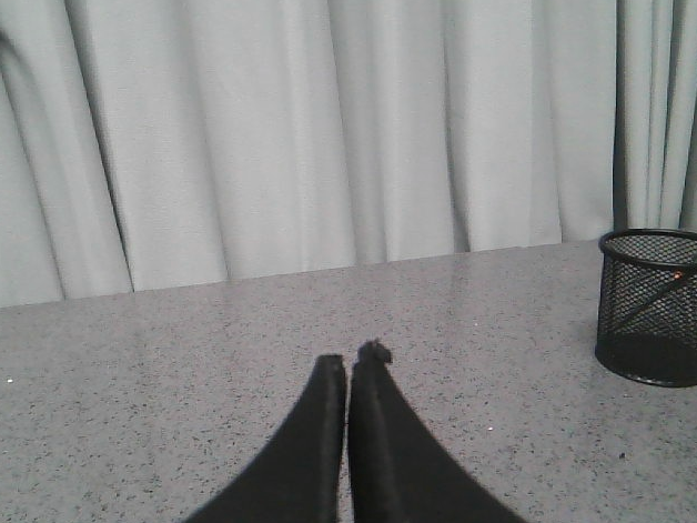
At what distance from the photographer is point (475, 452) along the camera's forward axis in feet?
1.16

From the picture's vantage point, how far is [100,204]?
1.876 feet

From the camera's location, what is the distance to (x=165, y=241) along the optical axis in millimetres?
608

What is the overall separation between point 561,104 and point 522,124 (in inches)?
3.16

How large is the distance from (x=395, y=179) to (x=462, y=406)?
1.047 ft

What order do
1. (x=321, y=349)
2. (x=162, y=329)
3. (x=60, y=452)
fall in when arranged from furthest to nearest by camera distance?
(x=162, y=329) → (x=321, y=349) → (x=60, y=452)

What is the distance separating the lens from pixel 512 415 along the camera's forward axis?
1.261ft

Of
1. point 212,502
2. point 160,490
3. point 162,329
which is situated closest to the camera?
point 212,502

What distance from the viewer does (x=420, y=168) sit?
0.65 metres

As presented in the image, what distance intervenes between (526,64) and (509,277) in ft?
0.81

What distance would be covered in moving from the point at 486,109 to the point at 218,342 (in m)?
0.41

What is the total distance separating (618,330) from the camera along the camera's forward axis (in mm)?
415

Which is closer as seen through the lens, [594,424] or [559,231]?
[594,424]

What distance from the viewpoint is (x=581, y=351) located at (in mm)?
461

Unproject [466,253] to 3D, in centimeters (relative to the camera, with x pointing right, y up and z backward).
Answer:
(15.2, 1.0, -70.3)

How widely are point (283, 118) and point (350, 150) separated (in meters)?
0.09

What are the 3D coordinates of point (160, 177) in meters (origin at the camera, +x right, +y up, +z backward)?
(-0.199, 0.090, -0.579)

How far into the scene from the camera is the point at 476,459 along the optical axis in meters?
0.35

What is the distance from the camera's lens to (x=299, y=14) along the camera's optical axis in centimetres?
54.4

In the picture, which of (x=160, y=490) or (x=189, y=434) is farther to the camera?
(x=189, y=434)

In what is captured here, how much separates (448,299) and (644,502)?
28.5 centimetres

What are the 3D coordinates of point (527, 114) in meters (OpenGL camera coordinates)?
(0.215, 0.176, -0.652)

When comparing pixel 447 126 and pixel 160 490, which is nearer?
pixel 160 490
